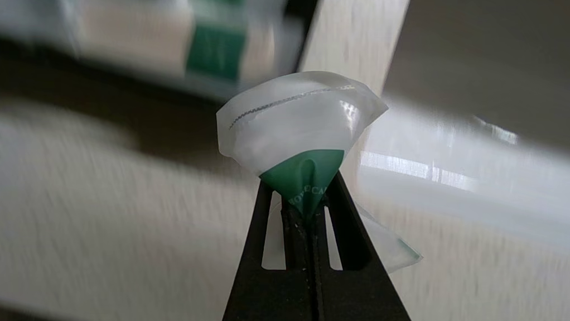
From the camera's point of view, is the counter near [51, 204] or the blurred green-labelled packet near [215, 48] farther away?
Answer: The counter.
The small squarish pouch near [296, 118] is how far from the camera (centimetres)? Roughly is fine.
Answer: 11 centimetres.
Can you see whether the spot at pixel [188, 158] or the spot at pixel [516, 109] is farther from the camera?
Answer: The spot at pixel [516, 109].
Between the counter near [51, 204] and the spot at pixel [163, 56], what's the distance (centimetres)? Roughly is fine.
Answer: 12 centimetres.
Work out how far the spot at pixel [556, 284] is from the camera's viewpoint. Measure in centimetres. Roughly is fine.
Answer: 23 centimetres.
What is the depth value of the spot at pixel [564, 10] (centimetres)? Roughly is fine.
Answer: 34 centimetres.
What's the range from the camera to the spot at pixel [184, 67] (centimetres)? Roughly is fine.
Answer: 17 centimetres.
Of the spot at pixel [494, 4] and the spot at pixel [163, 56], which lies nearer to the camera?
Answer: The spot at pixel [163, 56].
